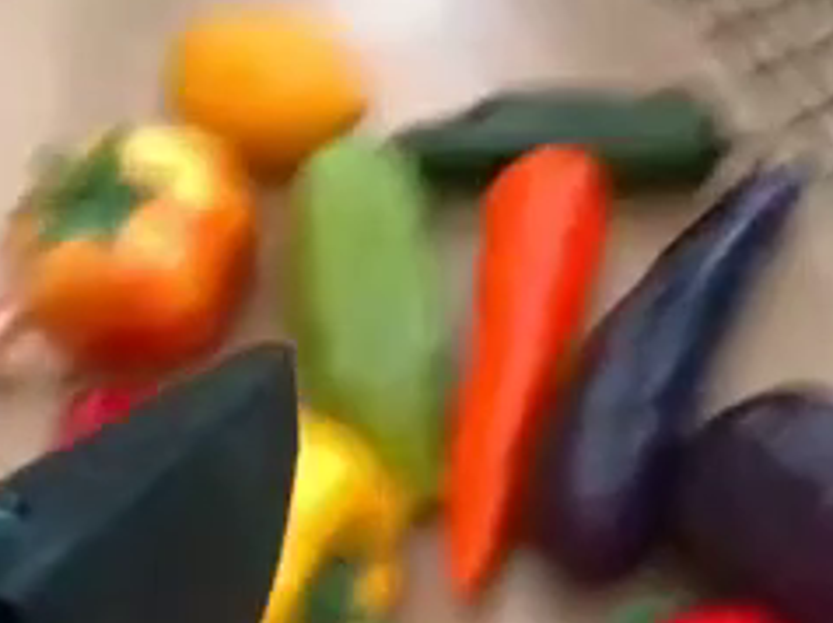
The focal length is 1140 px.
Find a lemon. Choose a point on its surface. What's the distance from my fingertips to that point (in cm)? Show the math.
Where the fingertips would meet: pixel (637, 409), depth ~ 10.9 cm
Lemon: pixel (260, 71), depth ~ 42.8 cm
Ahead = object depth - fingertip depth = 42.8 - 10.9 = 31.9 cm
Right of the fingertips ~ -11.1 cm
Down from the fingertips ~ -7.2 cm
Total distance = sqrt(ahead**2 + right**2 + down**2) = sqrt(31.9**2 + (-11.1)**2 + (-7.2)**2) = 34.5 cm
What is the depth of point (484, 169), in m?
0.41
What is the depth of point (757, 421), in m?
0.30
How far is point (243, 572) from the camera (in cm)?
9.0
